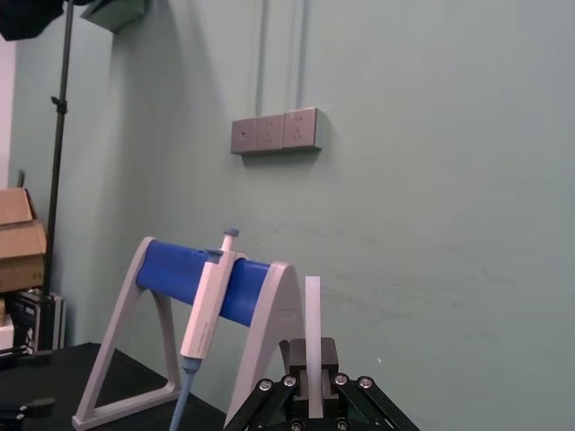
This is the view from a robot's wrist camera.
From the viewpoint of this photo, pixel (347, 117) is 774 millimeters away.
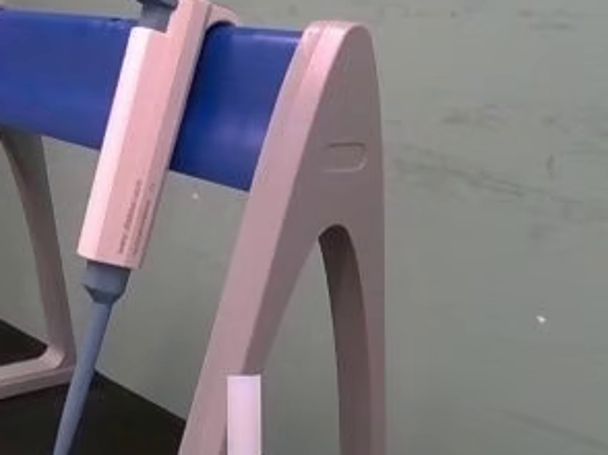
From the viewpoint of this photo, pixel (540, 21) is 667 millimeters away.
